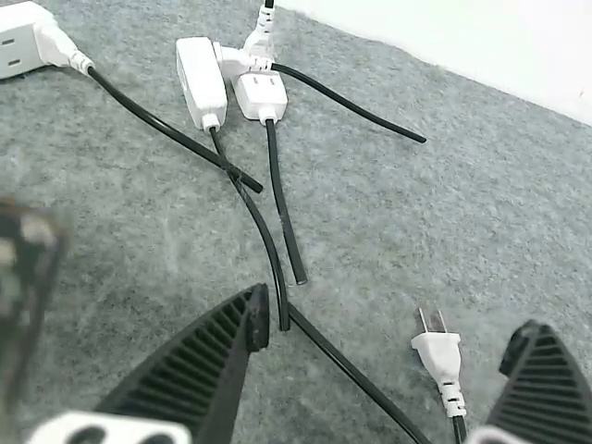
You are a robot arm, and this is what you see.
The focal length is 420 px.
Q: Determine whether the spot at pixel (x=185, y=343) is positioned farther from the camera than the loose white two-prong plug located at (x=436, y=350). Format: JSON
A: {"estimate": false}
